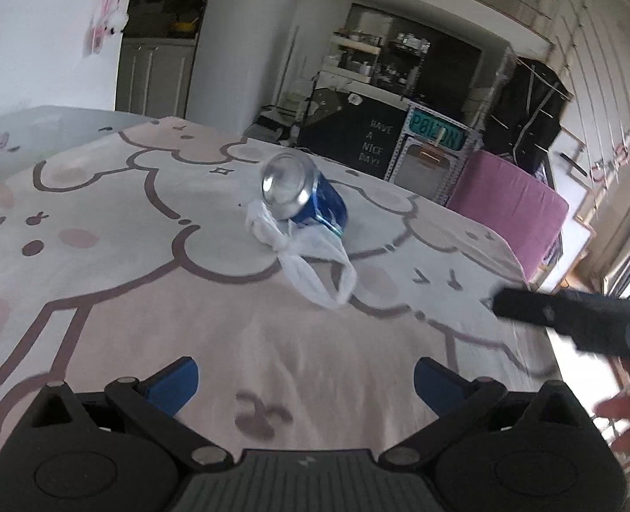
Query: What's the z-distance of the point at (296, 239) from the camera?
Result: 11.0 inches
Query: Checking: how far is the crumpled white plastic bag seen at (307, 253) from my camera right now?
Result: 11.0 inches
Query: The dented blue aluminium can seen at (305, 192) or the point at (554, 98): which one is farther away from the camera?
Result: the point at (554, 98)
